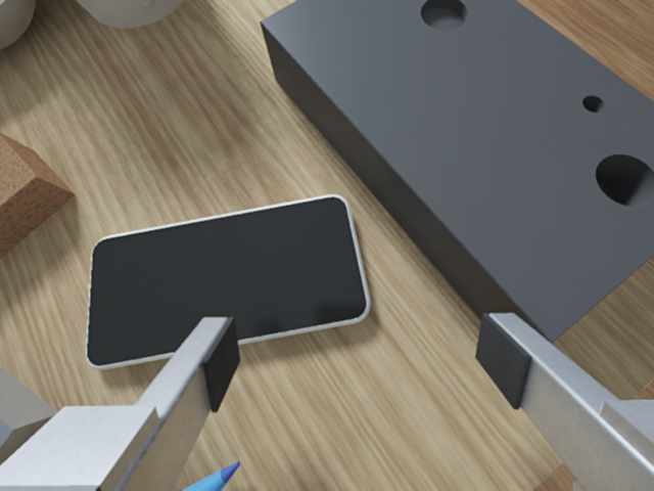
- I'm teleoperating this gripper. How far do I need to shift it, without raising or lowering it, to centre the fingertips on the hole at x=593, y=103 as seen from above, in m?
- about 0.15 meters
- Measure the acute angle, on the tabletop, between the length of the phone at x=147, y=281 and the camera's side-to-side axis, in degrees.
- about 10 deg
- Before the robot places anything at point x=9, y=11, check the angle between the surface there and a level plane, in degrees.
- about 61 deg
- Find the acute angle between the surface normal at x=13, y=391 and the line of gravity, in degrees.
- about 90 deg
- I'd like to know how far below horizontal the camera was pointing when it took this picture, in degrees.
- about 75 deg
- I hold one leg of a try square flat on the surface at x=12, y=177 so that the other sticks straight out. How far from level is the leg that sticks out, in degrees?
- about 90 deg
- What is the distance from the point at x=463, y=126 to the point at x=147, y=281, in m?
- about 0.18 meters
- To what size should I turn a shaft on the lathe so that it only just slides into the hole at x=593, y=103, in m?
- about 0.01 meters
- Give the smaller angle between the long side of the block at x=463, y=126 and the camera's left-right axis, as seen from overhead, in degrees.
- about 54 deg
